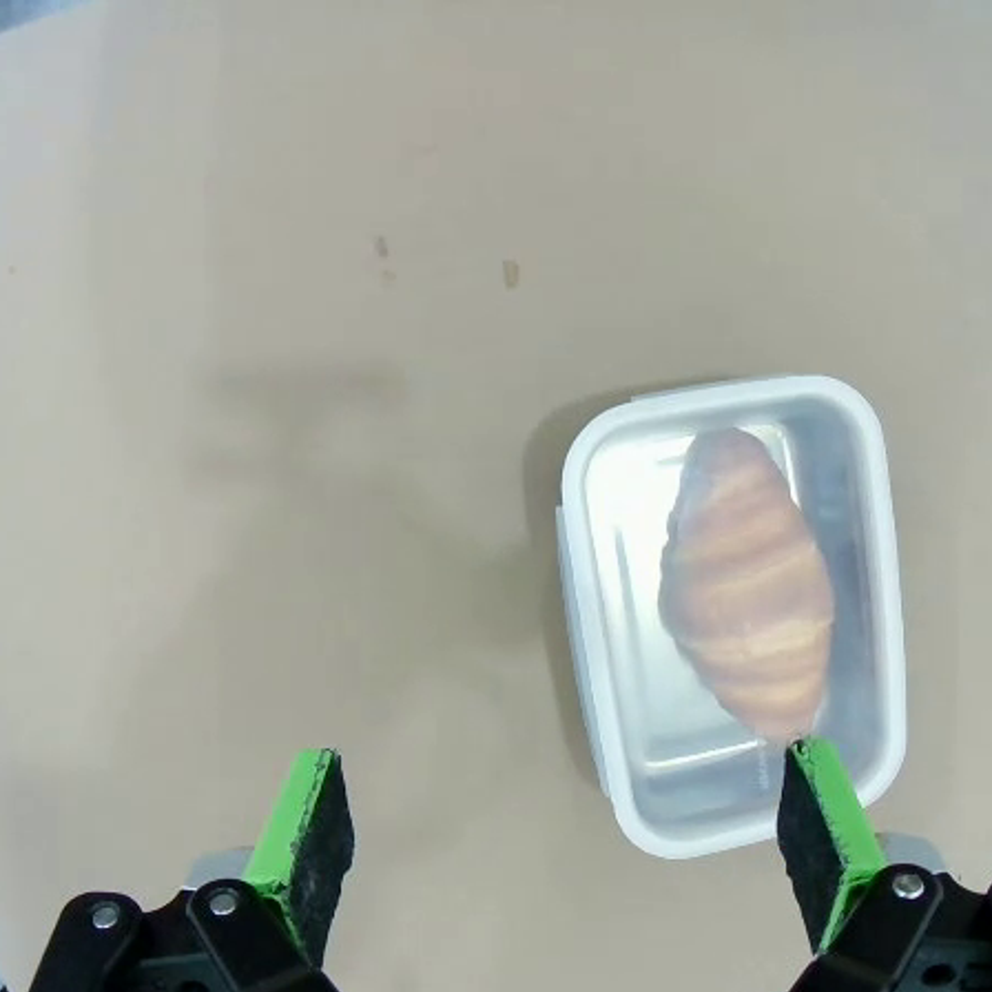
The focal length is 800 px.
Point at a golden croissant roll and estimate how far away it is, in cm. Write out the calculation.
Pixel: (747, 592)
Endpoints: (747, 435), (747, 725)
Size in pixels = 725 − 435 = 290 px
Physical size ≈ 13.3 cm
Distance = focal length × physical size / size in pixels = 800 × 13.3 / 290 = 36.7 cm
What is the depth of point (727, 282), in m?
0.348
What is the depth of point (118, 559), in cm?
34.5
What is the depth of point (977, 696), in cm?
38.6
